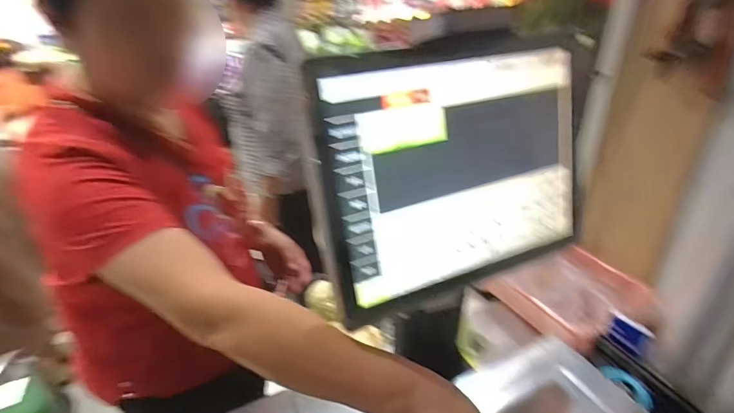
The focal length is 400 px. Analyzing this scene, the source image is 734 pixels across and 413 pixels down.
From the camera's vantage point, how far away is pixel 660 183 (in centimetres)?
85.9

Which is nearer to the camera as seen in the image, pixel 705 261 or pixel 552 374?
pixel 552 374

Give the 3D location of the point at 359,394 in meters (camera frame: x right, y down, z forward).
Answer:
(-0.007, 0.186, 0.395)

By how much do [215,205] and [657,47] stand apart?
873 millimetres

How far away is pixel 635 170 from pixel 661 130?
0.117 m

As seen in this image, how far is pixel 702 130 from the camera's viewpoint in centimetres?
73.6

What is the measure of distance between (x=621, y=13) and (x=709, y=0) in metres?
0.143

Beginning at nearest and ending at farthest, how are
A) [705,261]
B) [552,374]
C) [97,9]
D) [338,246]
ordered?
[338,246], [97,9], [552,374], [705,261]

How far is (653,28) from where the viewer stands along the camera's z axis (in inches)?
29.52

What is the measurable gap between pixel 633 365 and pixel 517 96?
500 mm

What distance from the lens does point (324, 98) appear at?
0.363 m

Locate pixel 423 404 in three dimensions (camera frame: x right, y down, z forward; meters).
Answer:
(0.056, 0.198, 0.400)

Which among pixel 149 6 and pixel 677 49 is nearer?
pixel 149 6

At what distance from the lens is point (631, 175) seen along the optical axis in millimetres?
918

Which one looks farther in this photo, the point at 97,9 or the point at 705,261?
the point at 705,261

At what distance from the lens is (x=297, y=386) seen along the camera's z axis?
1.311ft

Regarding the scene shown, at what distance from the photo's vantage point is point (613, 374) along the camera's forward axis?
2.082ft

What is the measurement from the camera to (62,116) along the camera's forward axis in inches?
20.90

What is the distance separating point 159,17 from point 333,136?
308 mm

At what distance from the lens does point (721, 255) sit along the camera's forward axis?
2.185 ft

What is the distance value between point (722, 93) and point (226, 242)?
2.934 feet

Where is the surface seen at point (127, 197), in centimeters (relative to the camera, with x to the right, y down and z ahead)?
(-29.6, -1.2, 49.5)

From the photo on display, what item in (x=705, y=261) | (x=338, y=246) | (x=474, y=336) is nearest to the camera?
(x=338, y=246)
